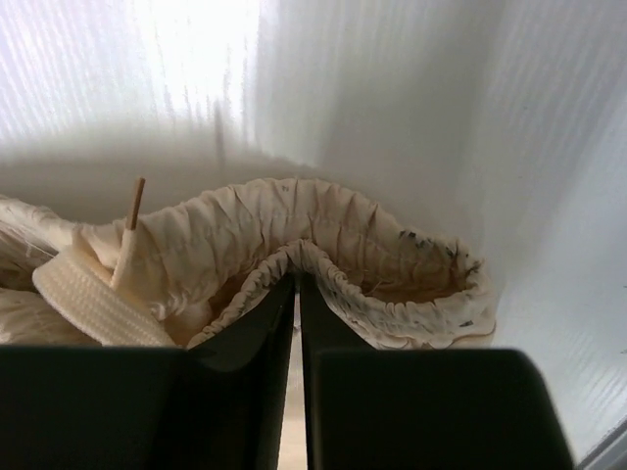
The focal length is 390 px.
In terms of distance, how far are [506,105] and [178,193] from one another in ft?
0.35

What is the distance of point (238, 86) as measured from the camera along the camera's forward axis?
0.360 ft

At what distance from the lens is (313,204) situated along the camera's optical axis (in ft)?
0.40

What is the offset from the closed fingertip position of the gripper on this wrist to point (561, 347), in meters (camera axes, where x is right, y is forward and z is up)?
(0.112, 0.012, -0.029)

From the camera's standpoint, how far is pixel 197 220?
12.1 cm

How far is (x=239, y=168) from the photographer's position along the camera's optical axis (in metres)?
0.12

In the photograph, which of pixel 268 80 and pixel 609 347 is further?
pixel 609 347

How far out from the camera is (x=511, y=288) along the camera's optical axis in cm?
14.5

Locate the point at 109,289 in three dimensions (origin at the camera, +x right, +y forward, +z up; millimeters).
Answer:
(-60, 112, -14)

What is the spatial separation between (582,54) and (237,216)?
0.10m

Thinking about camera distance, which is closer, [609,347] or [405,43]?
[405,43]

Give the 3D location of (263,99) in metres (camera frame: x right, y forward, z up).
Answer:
(-0.015, 0.111, 0.041)

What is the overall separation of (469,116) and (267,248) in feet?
0.24

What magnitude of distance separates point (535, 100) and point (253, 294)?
99 millimetres

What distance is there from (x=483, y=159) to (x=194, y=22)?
91 mm

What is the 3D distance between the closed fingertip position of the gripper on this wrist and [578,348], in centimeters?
12.2

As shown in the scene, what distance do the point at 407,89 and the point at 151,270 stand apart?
9.3 cm

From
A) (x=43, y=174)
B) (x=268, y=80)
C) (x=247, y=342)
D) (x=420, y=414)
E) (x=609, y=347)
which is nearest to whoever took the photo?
(x=420, y=414)

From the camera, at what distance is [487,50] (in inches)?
3.90

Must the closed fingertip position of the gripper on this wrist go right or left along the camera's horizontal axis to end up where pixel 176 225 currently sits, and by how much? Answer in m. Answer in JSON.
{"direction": "left", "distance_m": 0.036}

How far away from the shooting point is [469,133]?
0.368 ft

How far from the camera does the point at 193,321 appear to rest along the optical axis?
0.13m

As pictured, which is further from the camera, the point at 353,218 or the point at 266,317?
the point at 353,218

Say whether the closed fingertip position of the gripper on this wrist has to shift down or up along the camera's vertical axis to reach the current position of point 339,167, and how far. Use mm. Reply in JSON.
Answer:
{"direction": "up", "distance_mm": 40}

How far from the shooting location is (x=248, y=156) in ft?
0.40

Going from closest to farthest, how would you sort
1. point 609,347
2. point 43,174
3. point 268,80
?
point 268,80, point 43,174, point 609,347

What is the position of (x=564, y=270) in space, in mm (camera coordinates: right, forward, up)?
(91, 138, -11)
